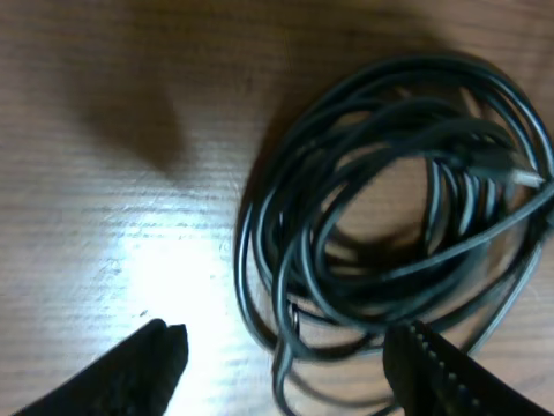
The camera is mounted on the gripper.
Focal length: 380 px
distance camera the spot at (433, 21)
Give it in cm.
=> 12.9
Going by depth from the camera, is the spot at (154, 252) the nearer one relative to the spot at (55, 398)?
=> No.
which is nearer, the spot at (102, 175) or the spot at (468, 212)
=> spot at (102, 175)
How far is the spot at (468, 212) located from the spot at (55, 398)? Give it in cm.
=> 14.3
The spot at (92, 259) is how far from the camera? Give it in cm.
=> 13.5
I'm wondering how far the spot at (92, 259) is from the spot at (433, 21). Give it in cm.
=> 14.7
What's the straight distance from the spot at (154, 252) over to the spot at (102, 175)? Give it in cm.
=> 3.3
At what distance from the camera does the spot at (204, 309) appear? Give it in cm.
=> 15.3
